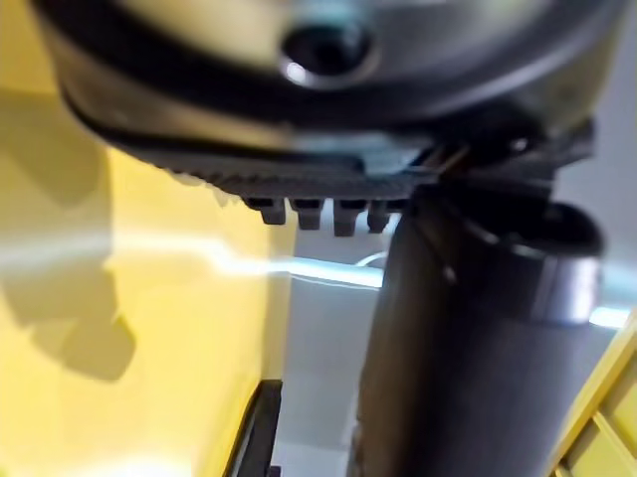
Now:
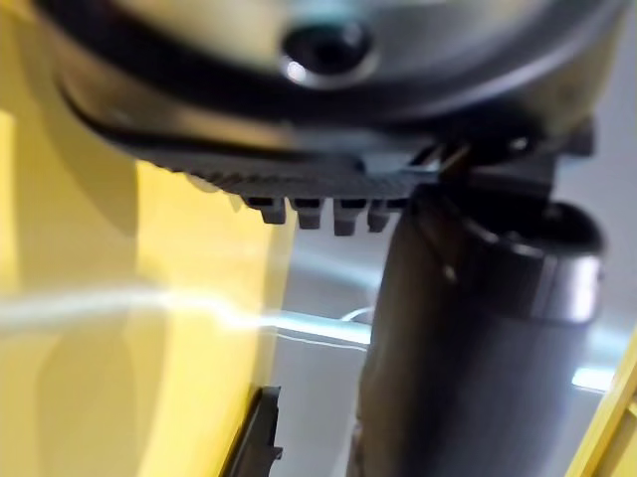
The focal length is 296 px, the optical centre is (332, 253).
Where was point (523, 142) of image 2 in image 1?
on the gripper
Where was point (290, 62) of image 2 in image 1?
moved
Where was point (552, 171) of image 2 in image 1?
on the gripper
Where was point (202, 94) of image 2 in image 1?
on the gripper
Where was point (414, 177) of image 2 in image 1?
on the gripper
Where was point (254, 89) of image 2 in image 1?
on the gripper
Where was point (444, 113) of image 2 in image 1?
on the gripper
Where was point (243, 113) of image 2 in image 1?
on the gripper
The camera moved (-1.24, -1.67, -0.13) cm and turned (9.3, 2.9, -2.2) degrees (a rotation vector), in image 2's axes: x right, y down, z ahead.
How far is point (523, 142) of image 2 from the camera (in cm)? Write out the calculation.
Match in image 1: it moves with the camera, so can't triangulate
Estimated depth ~ 5.1 cm
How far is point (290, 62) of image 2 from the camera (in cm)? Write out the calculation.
Match in image 1: it moved, so can't triangulate
Estimated depth ~ 4.5 cm
